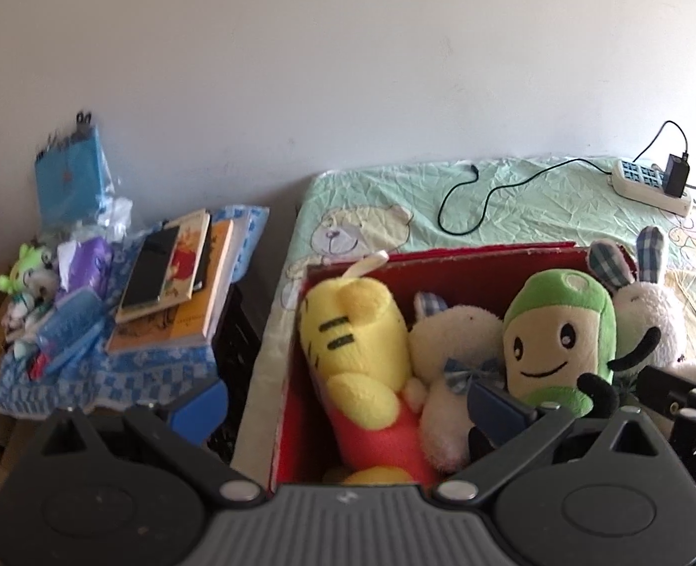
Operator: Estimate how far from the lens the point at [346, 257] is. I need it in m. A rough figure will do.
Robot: That's 0.50 m.
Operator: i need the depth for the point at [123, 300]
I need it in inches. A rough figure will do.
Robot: 19 in from the camera.
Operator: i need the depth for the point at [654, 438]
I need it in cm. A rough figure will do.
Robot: 6 cm, roughly.
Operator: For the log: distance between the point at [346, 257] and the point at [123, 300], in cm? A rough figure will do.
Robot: 34 cm
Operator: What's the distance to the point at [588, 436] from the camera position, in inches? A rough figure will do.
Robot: The point at [588, 436] sits about 3 in away.
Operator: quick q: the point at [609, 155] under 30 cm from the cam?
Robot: no
